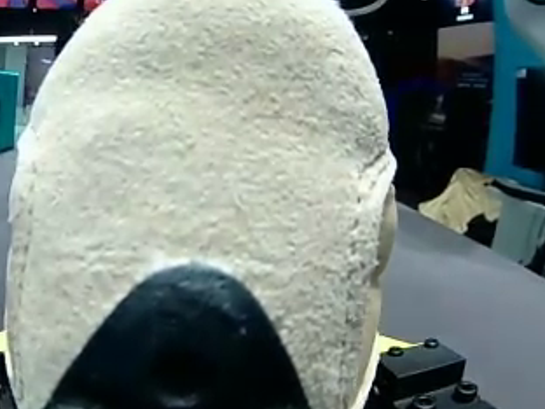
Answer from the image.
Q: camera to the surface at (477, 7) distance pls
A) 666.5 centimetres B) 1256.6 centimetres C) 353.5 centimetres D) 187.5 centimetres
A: C
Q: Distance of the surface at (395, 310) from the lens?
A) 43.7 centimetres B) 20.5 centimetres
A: B
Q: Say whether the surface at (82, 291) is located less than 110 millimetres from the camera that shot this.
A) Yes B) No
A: A
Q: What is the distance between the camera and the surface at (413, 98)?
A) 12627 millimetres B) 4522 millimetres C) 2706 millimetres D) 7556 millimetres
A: B
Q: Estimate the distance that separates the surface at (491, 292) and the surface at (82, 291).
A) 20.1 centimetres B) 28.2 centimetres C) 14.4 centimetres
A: B
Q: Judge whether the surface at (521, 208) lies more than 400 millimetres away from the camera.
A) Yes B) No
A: A
